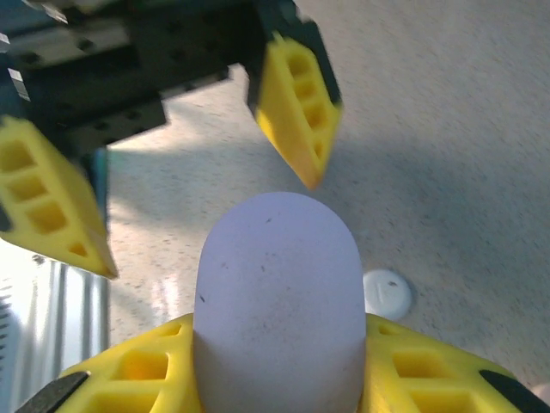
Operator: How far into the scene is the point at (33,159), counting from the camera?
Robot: Maybe 119 mm.
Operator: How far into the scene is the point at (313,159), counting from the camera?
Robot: Maybe 147 mm.
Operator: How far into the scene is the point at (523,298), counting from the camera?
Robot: Maybe 311 mm.
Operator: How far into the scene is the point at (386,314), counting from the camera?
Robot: Maybe 302 mm.
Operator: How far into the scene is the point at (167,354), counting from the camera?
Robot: Maybe 70 mm.
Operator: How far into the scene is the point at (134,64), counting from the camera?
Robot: Maybe 147 mm.
